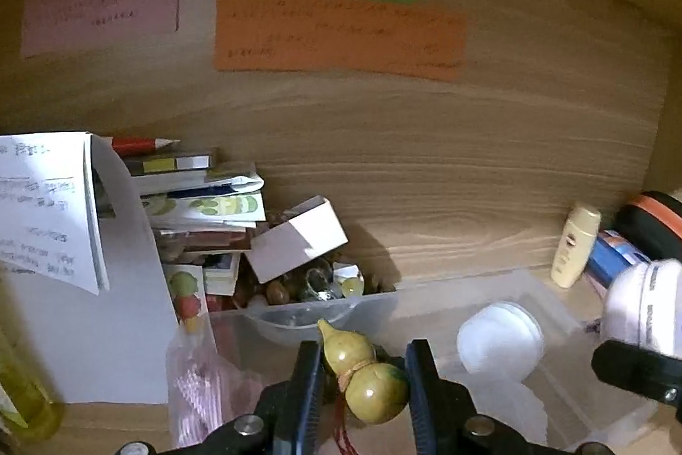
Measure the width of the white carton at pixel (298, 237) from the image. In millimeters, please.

approx. 34 millimeters

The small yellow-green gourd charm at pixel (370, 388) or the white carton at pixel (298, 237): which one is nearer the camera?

the small yellow-green gourd charm

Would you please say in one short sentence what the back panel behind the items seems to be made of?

It seems to be made of wood or a wood-grain board.

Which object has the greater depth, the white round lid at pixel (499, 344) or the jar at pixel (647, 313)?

the white round lid

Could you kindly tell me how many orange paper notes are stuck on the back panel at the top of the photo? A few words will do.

One orange note

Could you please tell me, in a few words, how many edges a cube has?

Twelve edges

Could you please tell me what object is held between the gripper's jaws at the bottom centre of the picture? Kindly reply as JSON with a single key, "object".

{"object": "small yellow-green gourd with a red cord"}

